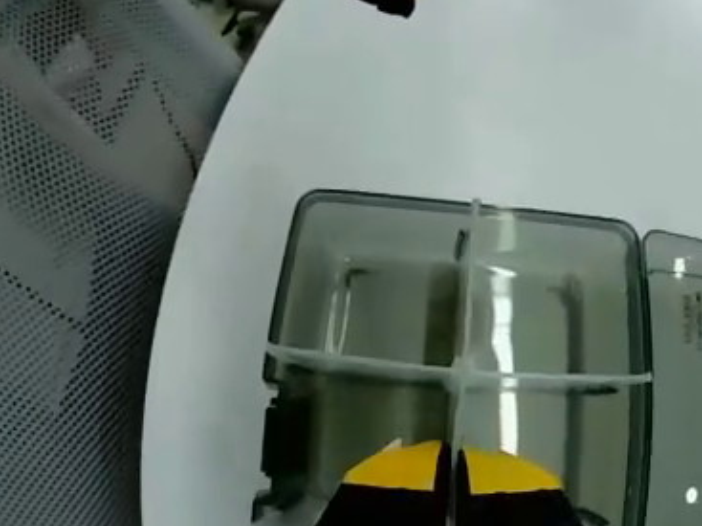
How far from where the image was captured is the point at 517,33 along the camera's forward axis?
212 millimetres

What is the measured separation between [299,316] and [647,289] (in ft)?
0.395

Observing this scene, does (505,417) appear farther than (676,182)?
No

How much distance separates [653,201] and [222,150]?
0.228 meters

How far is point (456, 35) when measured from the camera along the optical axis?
0.711ft

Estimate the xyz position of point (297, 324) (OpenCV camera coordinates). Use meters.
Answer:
(-0.019, 0.020, 0.136)

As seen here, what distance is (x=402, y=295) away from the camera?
0.534 feet

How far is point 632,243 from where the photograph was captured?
0.114 m

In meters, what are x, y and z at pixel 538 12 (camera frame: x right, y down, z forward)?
(0.118, -0.177, 0.219)

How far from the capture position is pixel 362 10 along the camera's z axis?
23.7 cm

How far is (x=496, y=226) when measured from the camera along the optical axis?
12.7 cm

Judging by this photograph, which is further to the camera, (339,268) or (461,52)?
(461,52)

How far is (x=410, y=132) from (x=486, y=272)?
0.266ft

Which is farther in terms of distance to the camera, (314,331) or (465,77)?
(465,77)

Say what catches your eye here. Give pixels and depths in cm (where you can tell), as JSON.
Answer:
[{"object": "mesh chair", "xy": [14, 278]}, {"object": "thin clear divider", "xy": [465, 299]}, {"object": "box", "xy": [339, 299], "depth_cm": 16.7}]

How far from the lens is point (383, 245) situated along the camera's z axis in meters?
0.159

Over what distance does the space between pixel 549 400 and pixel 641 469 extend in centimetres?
5.0

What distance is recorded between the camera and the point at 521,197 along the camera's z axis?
0.171 m
